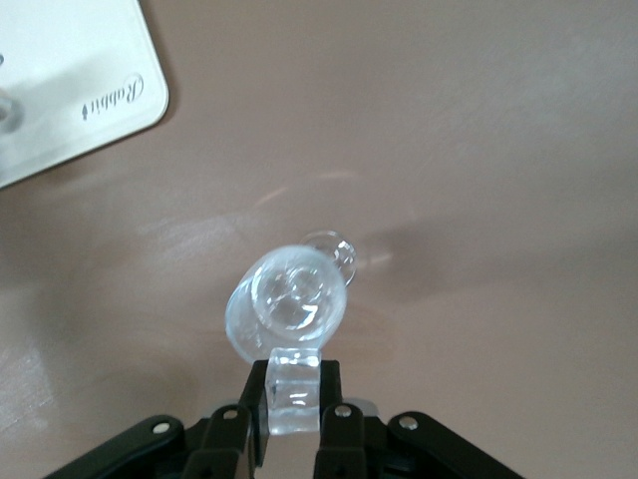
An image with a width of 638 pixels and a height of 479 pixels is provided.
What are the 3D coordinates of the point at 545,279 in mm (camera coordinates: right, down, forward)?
(230, 40, 392)

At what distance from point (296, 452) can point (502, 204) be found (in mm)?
374

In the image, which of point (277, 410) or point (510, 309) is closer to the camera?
point (277, 410)

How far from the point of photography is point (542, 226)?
0.386 metres

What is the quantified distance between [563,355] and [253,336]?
1.091 feet

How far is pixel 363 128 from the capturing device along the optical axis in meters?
0.403

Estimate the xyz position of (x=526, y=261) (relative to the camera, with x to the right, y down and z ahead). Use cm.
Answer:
(21.1, 2.1, 39.3)

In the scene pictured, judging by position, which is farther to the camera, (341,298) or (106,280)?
(106,280)

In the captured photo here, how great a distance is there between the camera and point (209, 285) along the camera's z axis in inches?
17.99

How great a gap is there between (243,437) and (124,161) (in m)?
0.434

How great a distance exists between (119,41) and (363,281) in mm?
388

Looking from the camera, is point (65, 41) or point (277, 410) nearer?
point (277, 410)

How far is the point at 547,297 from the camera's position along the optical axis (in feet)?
1.294

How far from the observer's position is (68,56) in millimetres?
448

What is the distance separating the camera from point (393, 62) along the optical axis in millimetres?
390

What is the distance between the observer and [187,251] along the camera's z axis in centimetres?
45.6

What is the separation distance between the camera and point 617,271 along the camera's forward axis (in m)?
0.380
